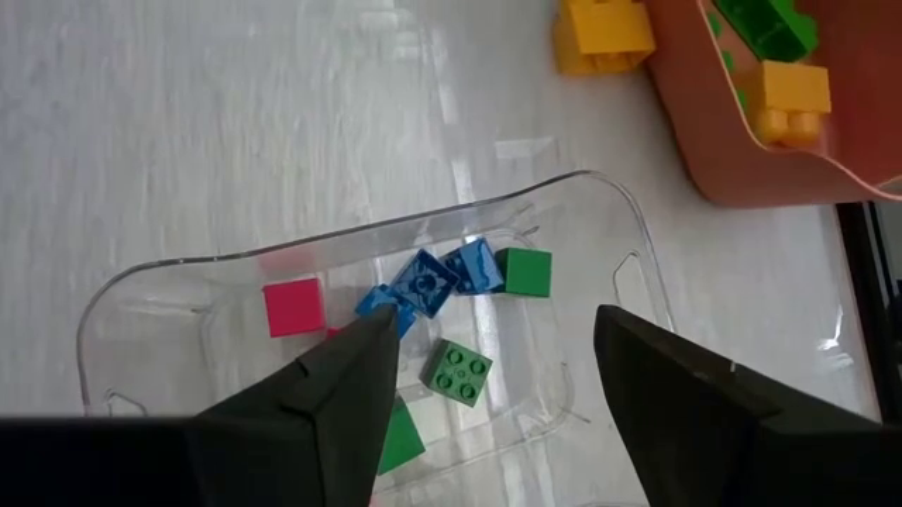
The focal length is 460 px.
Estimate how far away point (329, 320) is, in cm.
29.5
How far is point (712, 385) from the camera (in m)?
0.07
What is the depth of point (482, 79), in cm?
34.2
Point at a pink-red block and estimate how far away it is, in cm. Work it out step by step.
Pixel: (296, 314)
Edges: (266, 312), (322, 303)
Span in pixels = sqrt((322 - 266)^2 + (312 - 303)^2) = 57 px
Real span: about 3.1 cm
Depth = focal length * real span / span in pixels = 460 * 3.1 / 57 = 25.0 cm
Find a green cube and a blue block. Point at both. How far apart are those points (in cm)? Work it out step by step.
Green cube: pixel (455, 372), depth: about 29.0 cm
Blue block: pixel (424, 282), depth: about 29.4 cm
Gap in the image plane: about 6.0 cm
Depth gap = 29.4 - 29.0 = 0.4 cm
Straight-line distance = sqrt(gap in the image plane^2 + depth gap^2) = sqrt(6.0^2 + 0.4^2) = 6.0 cm
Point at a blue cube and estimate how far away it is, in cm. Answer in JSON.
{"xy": [384, 290], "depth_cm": 28.3}
